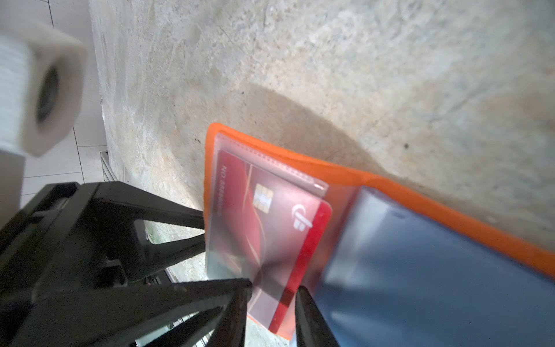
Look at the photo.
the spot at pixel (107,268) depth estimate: 11.7 cm.
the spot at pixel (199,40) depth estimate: 13.2 cm.
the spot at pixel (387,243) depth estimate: 6.6 cm.
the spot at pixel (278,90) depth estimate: 9.6 cm.
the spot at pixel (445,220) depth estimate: 6.1 cm.
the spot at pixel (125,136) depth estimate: 29.8 cm.
